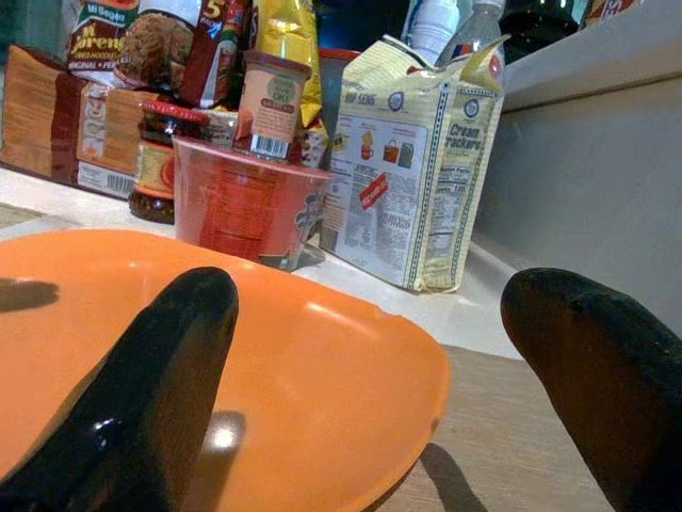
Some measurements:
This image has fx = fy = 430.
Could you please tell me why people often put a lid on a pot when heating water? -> A lid keeps heat in, so the water boils faster.
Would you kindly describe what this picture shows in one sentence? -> Two dark gripper fingers reach over an orange plate, with packaged foods such as a cream crackers bag, a jar and noodle packets behind it.
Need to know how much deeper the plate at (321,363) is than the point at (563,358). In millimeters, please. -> About 117mm.
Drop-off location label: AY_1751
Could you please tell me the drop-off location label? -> AY_1751
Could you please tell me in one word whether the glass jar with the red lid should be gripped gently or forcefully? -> Gently
